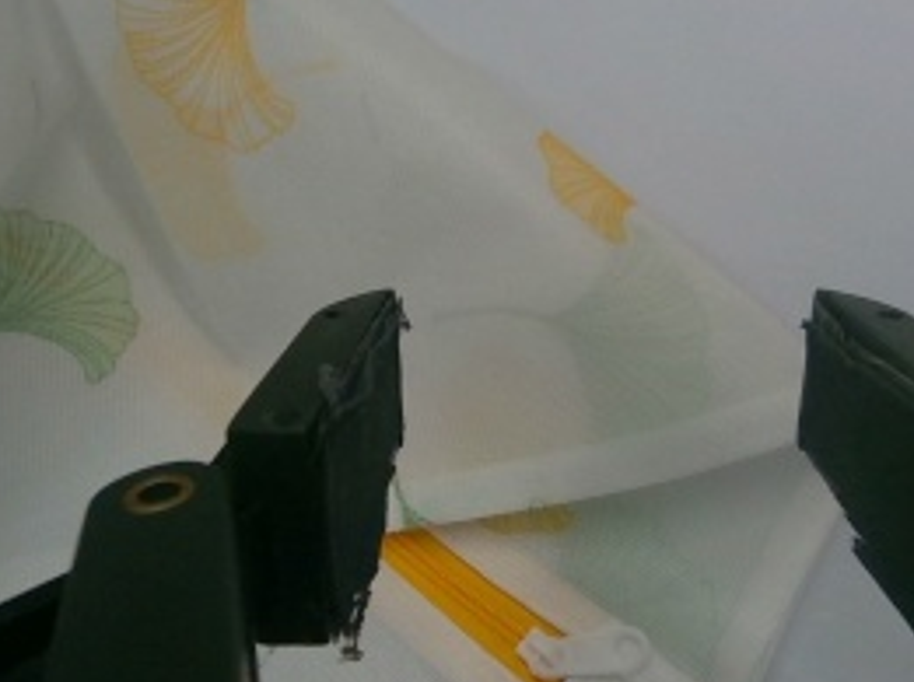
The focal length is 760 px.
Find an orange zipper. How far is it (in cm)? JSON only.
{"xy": [471, 592], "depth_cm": 16.3}
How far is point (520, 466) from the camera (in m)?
0.176
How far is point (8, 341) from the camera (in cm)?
22.0
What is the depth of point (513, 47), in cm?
29.1
